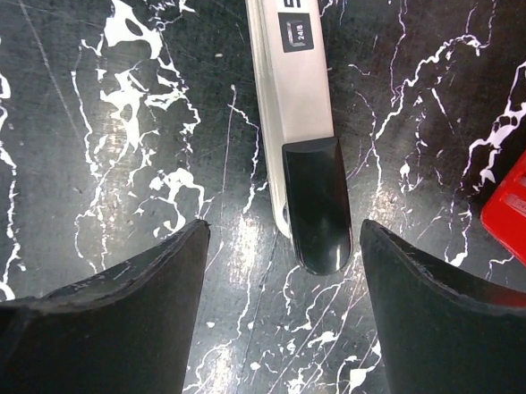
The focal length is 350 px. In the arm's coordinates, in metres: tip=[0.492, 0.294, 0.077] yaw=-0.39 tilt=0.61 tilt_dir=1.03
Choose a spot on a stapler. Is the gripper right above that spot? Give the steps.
Stapler: at (305, 164)
Going straight down, the gripper lands at: (283, 221)
Offset right in the image ≈ 0.010 m
Offset up in the image ≈ 0.027 m
Image right, in the arm's axes = (cos(yaw), sin(yaw)) = (cos(-0.39), sin(-0.39)) = (0.925, -0.380)
Image up, in the arm's axes = (-sin(yaw), cos(yaw)) = (0.380, 0.925)
Move = offset right × image right + offset up × image up = 0.010 × (0.925, -0.380) + 0.027 × (0.380, 0.925) = (0.020, 0.021) m
New position = tip + move = (0.492, 0.294) + (0.020, 0.021) = (0.512, 0.315) m
Length of the move = √(0.020² + 0.021²) = 0.029 m
Lined up (within 0.02 m)? 0.029 ≥ 0.02, so no
